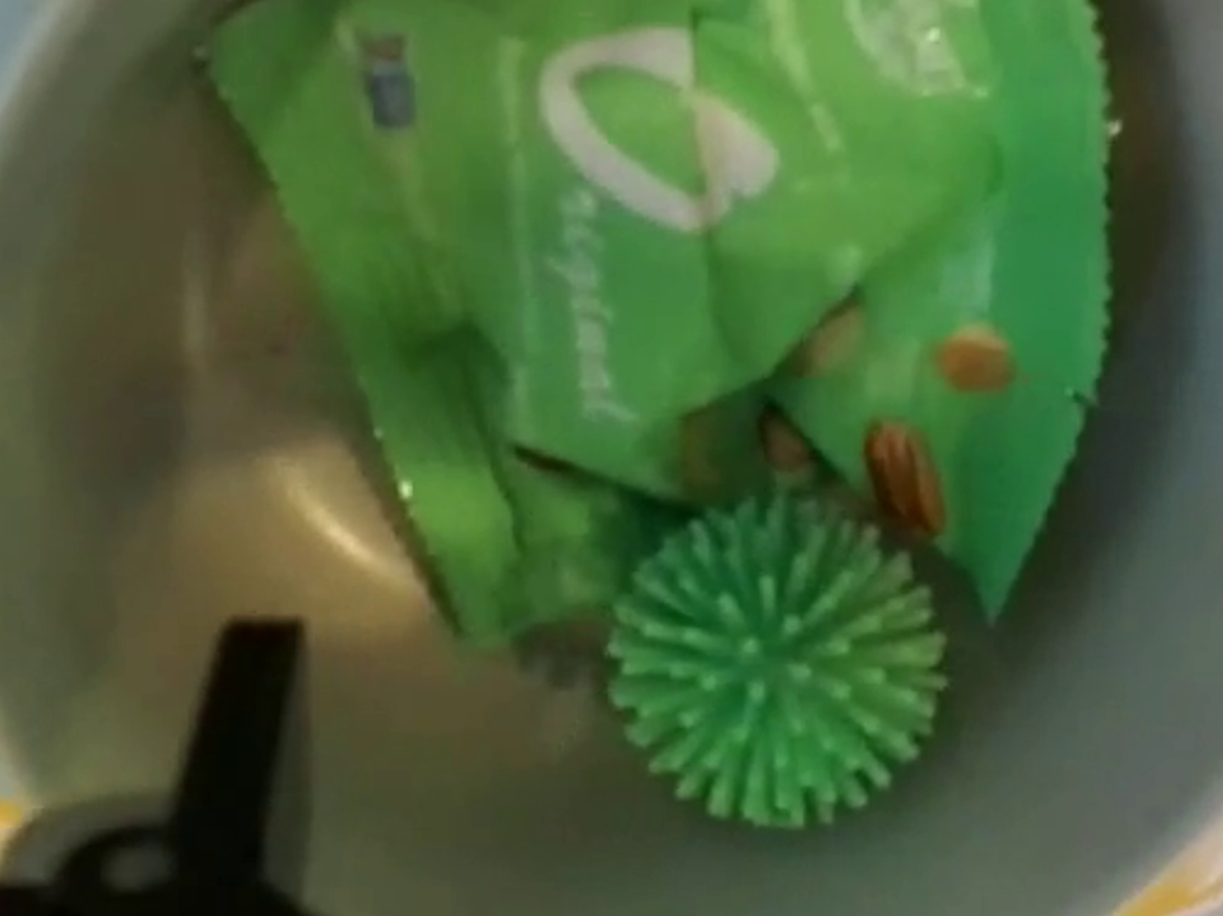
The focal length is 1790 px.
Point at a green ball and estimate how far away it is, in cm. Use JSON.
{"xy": [777, 663], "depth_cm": 19.8}
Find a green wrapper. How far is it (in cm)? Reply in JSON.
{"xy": [672, 184], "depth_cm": 18.3}
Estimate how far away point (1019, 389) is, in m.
0.20
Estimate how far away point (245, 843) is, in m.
0.12
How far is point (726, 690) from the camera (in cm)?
19.9
